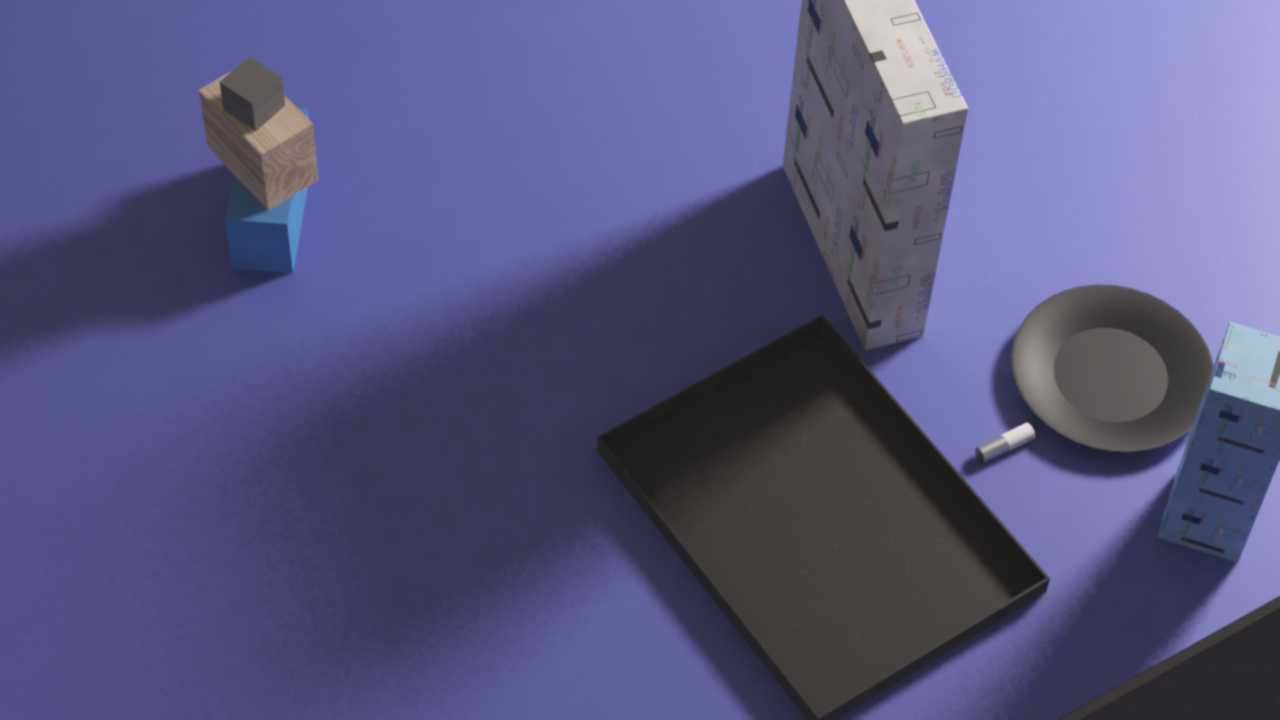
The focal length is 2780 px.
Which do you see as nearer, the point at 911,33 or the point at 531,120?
the point at 911,33

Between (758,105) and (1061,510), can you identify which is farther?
(758,105)

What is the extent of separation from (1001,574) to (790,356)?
0.263 meters

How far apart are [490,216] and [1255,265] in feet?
2.171

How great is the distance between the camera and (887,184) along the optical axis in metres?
2.166

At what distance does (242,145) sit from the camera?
2.281m

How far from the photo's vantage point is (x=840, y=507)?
2245 mm

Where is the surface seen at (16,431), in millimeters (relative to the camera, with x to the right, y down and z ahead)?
(-507, 58, 2266)

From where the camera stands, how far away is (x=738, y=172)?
2.443 m

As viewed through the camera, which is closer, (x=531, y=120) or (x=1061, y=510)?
(x=1061, y=510)

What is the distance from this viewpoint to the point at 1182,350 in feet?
7.658

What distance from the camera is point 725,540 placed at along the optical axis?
2224mm

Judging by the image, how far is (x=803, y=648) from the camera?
2.170 m

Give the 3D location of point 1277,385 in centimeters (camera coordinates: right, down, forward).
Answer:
(47.4, 1.9, 207.1)

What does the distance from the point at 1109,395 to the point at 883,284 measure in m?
0.219

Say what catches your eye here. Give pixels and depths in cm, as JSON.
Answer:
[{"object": "block", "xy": [252, 93], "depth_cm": 224.6}, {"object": "plate", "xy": [1111, 367], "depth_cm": 233.1}]

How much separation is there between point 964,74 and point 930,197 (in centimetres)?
36.3

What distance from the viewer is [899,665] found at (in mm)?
2164
